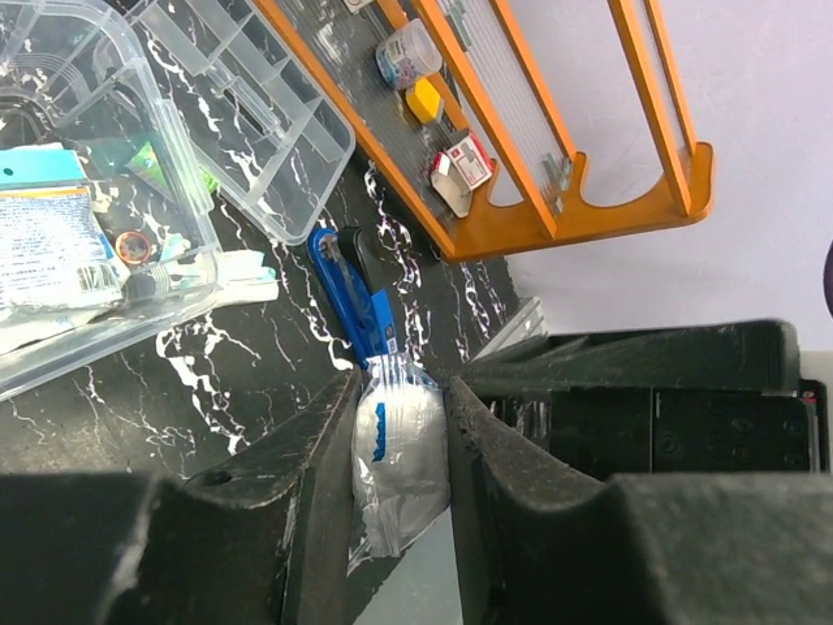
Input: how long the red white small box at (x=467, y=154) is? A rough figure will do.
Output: 7 centimeters
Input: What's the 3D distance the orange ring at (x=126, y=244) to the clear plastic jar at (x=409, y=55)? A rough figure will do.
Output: 37 centimeters
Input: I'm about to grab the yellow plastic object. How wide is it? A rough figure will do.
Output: 5 centimeters
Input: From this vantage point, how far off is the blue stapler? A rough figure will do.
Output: 49 centimeters
